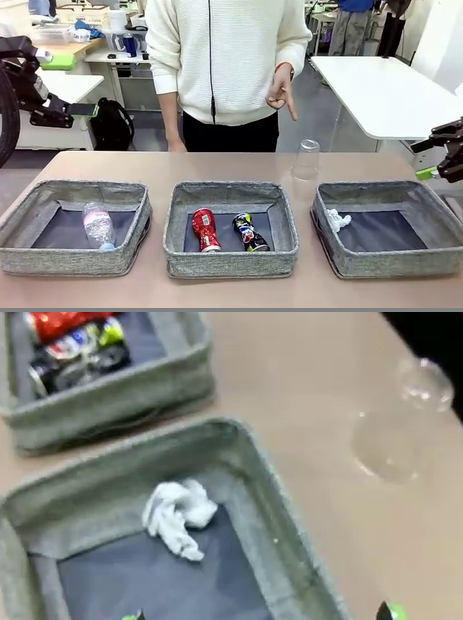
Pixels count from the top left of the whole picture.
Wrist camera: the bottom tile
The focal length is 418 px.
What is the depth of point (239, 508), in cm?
37.1
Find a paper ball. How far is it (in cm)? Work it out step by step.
Pixel: (179, 518)
Edges: (145, 506), (206, 524)
Size in pixels = sqrt((206 - 145)^2 + (524 - 506)^2) = 64 px
Physical size: about 5.4 cm
Depth = focal length * physical size / size in pixels = 418 * 5.4 / 64 = 35.3 cm
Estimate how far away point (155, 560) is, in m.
0.35
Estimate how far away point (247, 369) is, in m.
0.46
